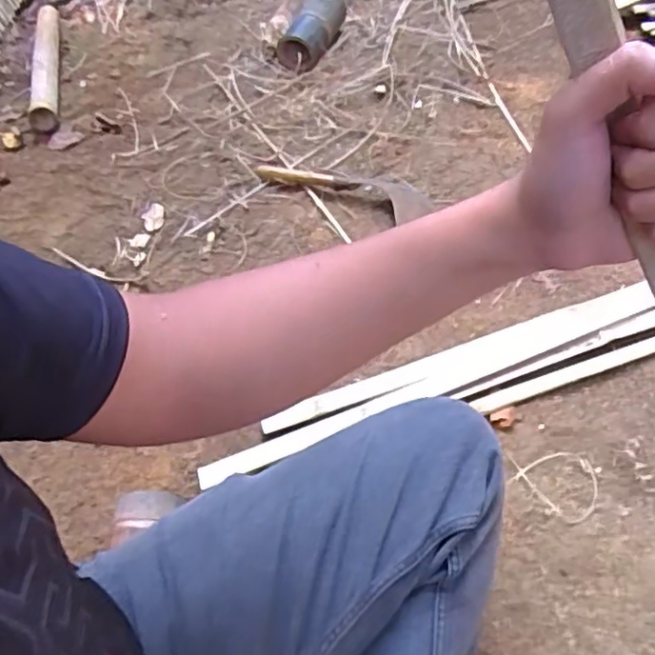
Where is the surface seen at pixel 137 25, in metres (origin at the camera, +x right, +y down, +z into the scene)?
(-0.541, -0.865, 1.862)

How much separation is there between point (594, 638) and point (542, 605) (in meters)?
0.061

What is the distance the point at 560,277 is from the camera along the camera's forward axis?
1.065 metres

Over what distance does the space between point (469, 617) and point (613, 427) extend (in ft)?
1.363

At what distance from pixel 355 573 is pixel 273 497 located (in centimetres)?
9.5

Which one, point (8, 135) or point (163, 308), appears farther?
point (8, 135)

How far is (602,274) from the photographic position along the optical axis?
104.6 cm

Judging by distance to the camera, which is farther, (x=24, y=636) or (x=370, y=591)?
(x=370, y=591)

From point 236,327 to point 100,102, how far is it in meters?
1.413

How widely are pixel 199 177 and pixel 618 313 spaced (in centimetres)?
84.5

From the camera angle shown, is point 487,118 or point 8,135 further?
point 8,135

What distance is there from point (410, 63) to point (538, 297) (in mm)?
752

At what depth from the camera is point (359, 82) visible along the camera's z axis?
1.456 meters

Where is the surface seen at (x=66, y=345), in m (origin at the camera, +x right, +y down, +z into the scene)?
(-0.137, 0.009, 0.351)

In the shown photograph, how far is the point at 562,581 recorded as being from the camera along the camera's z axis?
2.393 feet

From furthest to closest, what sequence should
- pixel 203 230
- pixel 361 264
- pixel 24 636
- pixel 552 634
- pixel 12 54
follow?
pixel 12 54 → pixel 203 230 → pixel 552 634 → pixel 361 264 → pixel 24 636

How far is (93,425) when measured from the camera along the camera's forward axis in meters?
0.396

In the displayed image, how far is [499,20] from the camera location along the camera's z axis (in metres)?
1.605

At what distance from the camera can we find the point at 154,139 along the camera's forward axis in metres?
1.448

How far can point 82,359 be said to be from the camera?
357 millimetres

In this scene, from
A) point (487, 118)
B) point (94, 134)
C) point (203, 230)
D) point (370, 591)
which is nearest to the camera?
point (370, 591)

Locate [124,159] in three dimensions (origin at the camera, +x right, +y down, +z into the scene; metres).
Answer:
(-0.432, -0.359, 1.398)

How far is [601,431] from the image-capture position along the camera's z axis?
852mm
